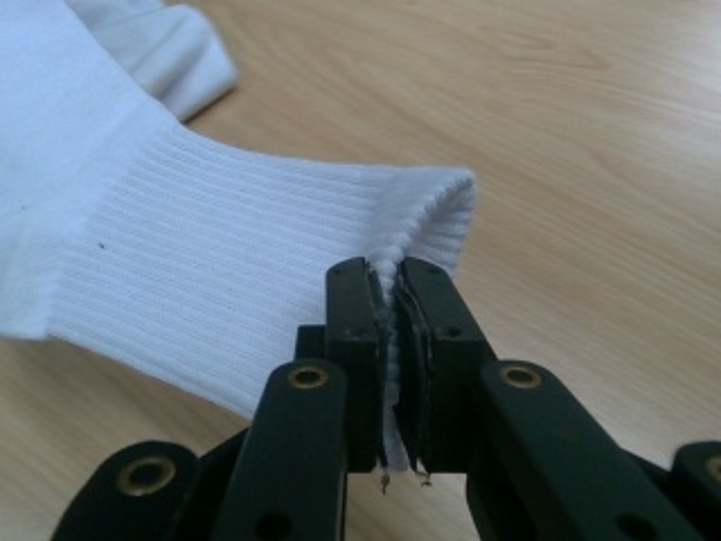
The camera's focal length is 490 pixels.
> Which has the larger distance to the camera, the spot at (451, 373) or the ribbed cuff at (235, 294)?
The ribbed cuff at (235, 294) sits farther back.
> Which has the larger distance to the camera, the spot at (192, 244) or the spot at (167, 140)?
The spot at (167, 140) sits farther back.
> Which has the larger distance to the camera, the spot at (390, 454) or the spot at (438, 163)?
The spot at (438, 163) sits farther back.
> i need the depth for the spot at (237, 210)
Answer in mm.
It's 122 millimeters away.
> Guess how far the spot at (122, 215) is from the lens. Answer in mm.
Maybe 128 millimeters.
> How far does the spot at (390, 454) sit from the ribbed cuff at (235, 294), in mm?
That's roughly 47 millimeters.
